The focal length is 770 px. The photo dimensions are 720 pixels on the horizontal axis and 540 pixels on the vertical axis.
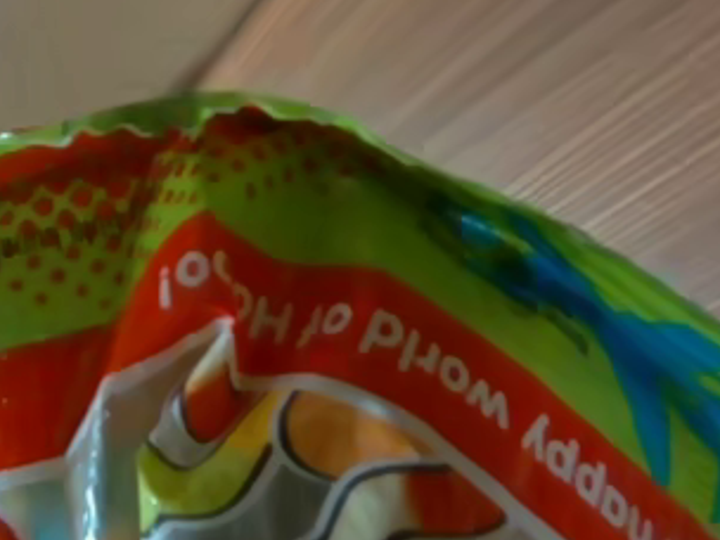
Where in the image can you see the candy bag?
[259, 394]

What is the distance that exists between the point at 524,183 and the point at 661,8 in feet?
0.245

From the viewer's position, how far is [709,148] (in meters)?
0.269

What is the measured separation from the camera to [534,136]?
29.9 cm

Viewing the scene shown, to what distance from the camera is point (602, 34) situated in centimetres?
27.9

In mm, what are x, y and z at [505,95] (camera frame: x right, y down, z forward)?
(54, -66, 302)

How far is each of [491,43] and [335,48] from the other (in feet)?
0.237

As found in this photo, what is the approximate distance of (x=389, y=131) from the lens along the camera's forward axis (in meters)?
0.332

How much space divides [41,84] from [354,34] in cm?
13.8

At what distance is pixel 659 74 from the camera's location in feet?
0.893

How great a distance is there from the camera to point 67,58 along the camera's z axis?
1.012 feet

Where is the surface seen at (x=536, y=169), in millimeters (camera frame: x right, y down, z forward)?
(64, -38, 301)

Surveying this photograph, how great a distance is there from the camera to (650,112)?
276 millimetres

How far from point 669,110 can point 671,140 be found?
0.034 feet

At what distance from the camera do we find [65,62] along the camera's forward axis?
0.312m
